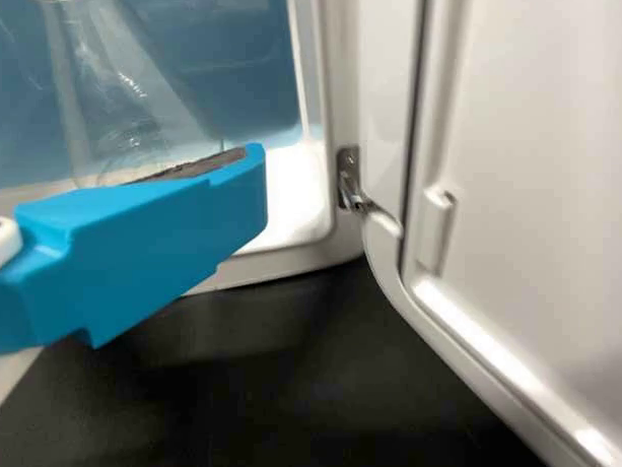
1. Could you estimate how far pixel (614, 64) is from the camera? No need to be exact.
It's about 0.09 m away.
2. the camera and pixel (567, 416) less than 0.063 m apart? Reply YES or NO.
NO
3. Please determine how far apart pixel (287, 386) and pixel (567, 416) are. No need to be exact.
About 0.11 m, straight-line.
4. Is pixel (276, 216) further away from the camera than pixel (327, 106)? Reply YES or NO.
YES
